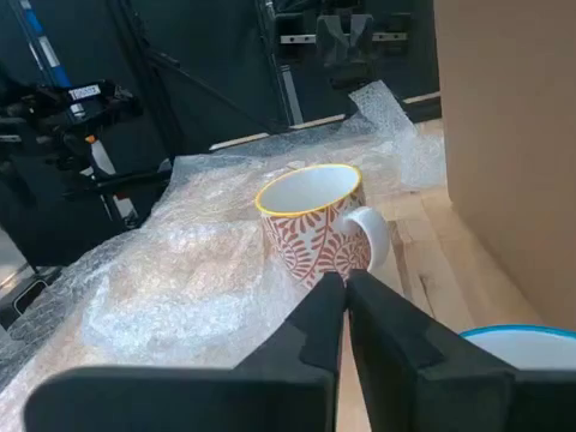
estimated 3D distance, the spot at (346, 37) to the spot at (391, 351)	19.7 inches
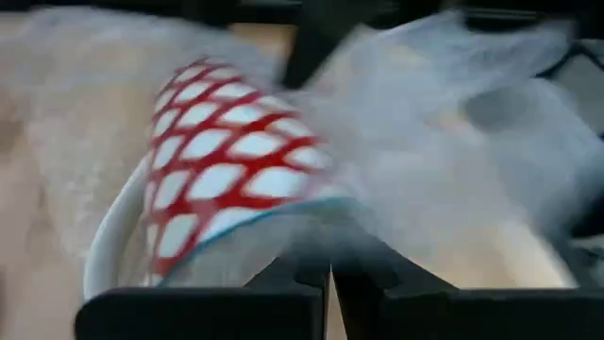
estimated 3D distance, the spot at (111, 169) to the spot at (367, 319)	6.8 inches
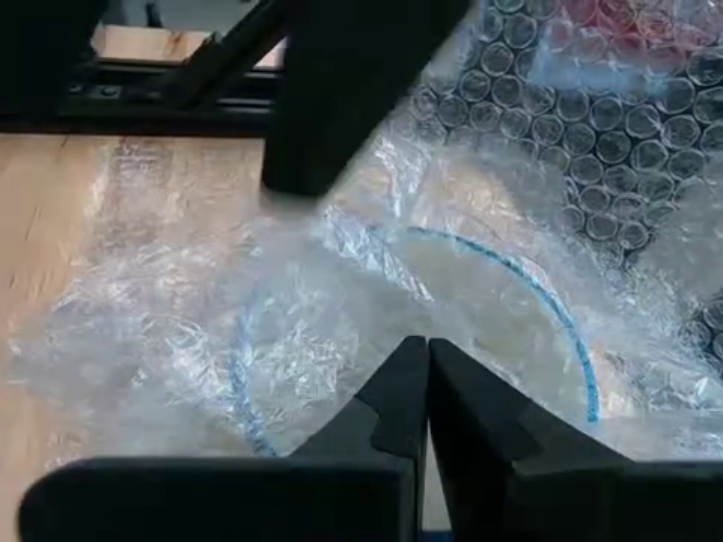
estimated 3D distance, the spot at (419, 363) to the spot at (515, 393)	0.8 inches
